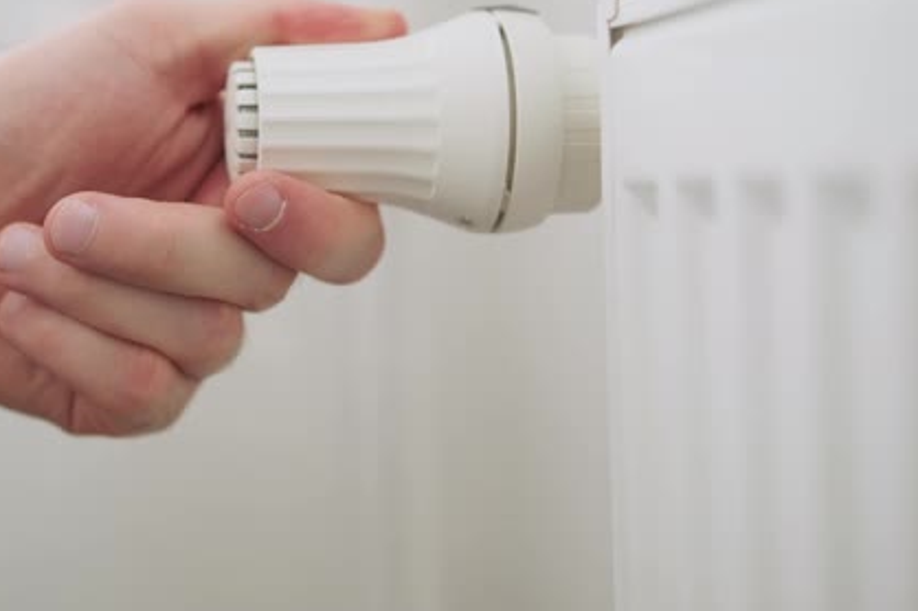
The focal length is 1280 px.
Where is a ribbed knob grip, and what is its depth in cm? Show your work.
Location: (431, 119)
Endpoints: (229, 110), (594, 128)
Size in the image = sqrt((594 - 229)**2 + (128 - 110)**2) = 365 px
True size ~ 9.0 cm
Distance = focal length * true size / size in the image = 1280 * 9.0 / 365 = 31.6 cm
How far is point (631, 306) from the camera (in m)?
0.269
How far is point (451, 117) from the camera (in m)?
0.312
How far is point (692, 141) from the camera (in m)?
0.244
